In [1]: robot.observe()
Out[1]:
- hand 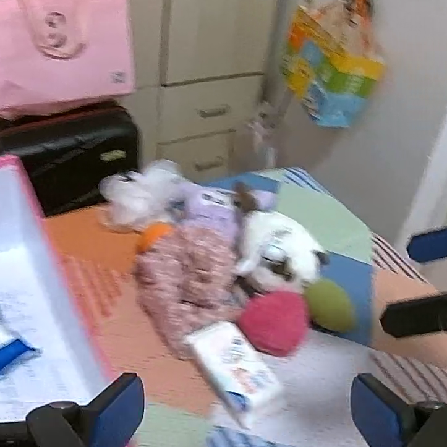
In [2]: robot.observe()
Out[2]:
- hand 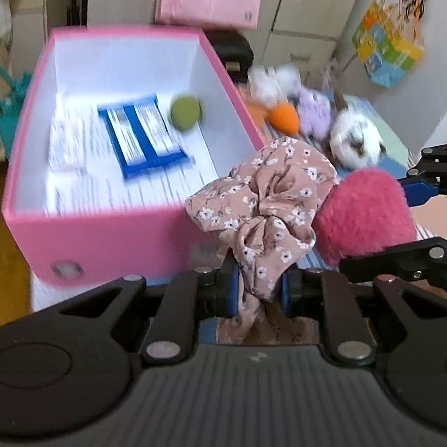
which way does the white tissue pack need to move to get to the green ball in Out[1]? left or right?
right

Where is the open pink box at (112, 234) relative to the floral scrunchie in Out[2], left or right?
left

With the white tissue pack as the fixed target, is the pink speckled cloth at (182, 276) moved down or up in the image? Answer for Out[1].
down

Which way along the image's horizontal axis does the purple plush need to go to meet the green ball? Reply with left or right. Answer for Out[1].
right

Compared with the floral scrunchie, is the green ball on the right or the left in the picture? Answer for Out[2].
left

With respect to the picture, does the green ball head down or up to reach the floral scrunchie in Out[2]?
down

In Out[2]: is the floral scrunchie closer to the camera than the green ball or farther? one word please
closer

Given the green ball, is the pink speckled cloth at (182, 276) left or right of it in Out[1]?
left

